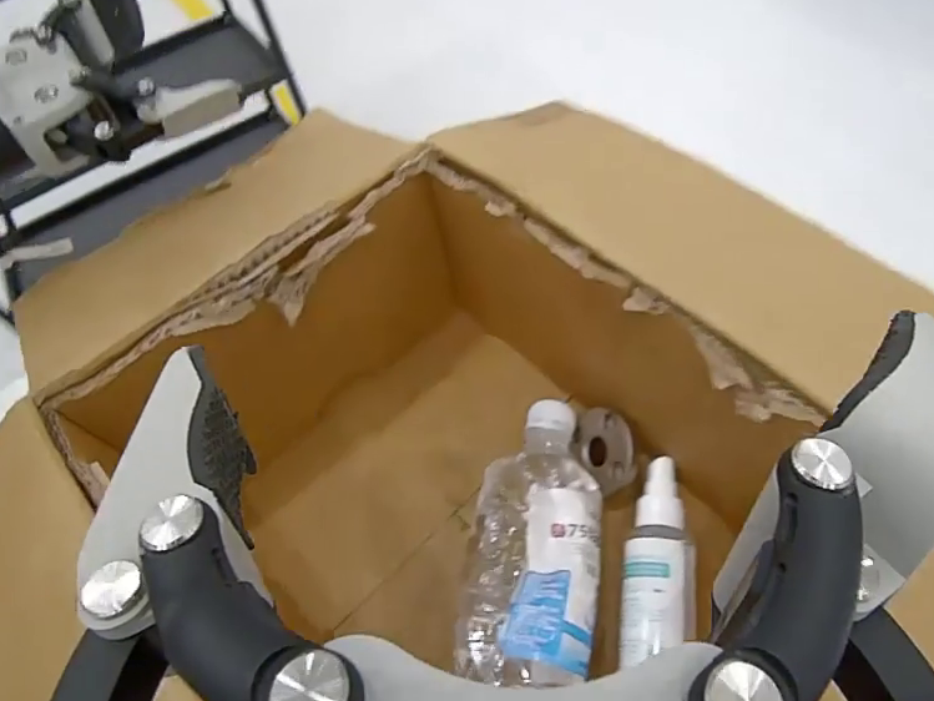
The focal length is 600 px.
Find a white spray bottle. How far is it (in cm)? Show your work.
Position in the image: (654, 578)
Edges: (622, 561), (695, 564)
Size in pixels = sqrt((695 - 622)**2 + (564 - 561)**2) = 73 px
Actual size ~ 4.0 cm
Depth = focal length * actual size / size in pixels = 600 * 4.0 / 73 = 32.9 cm
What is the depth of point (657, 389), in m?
0.328
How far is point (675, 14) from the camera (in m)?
1.925
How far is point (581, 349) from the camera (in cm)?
36.6
